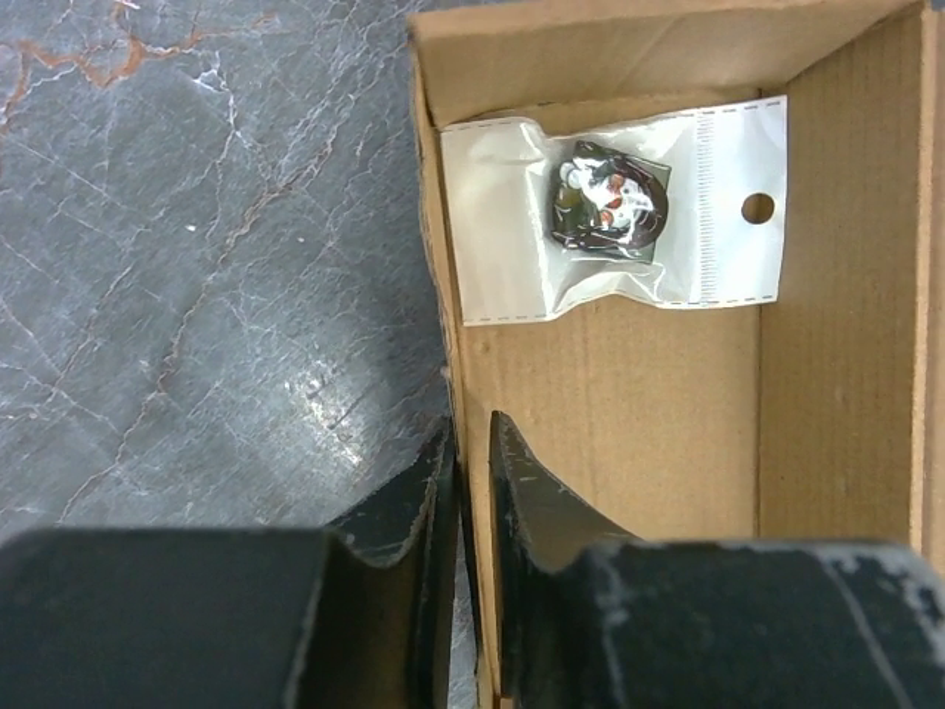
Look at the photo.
<question>If the plain brown corrugated cardboard box at (775, 420) were dragged vertically to the bottom of the photo, would the bottom-left quarter contain it?
(a) no
(b) yes</question>
<answer>a</answer>
<question>Someone directly in front of the camera, looking back at it, wants to face the plain brown corrugated cardboard box at (775, 420). Should they turn left or right?
(a) left
(b) right</question>
<answer>a</answer>
<question>Does moving the white packet at (716, 259) to the image centre require decreasing its x-coordinate?
(a) no
(b) yes</question>
<answer>b</answer>
